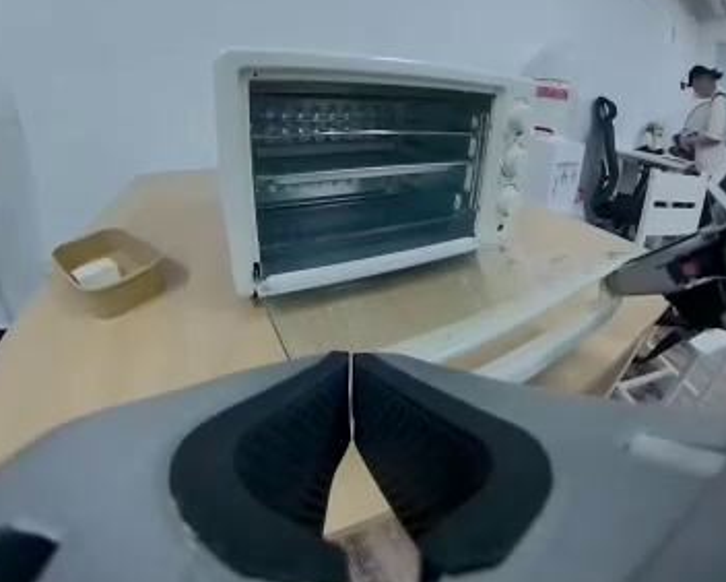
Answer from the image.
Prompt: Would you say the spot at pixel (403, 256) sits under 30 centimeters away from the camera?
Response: No

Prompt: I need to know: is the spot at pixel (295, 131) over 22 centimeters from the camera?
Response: Yes

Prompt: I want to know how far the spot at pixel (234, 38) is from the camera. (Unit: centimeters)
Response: 75.4 centimeters

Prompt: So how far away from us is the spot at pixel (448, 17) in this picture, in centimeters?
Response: 99.2 centimeters

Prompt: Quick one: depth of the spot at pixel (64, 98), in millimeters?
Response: 626 millimeters

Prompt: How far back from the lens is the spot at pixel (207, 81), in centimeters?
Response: 80.0 centimeters

